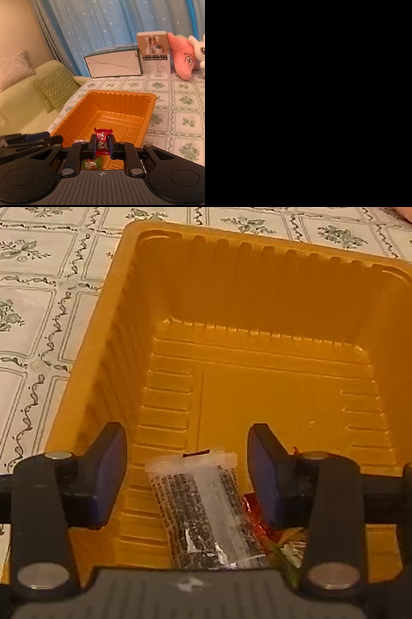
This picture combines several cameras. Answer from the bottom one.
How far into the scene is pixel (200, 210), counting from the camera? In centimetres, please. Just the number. 47.7
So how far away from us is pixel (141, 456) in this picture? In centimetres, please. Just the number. 27.6
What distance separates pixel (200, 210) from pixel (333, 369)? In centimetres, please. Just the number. 24.2
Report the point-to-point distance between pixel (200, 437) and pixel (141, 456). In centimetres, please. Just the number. 3.7
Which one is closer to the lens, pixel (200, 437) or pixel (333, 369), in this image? pixel (200, 437)
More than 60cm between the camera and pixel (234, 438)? No
